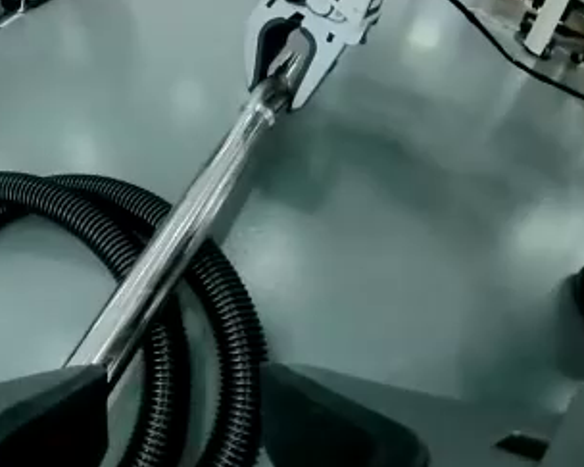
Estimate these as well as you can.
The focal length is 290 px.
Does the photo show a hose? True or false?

True

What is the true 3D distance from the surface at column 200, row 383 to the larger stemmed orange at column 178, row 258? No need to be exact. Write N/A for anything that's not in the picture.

N/A

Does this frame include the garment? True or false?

False

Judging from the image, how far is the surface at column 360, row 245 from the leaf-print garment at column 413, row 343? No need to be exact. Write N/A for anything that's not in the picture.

N/A

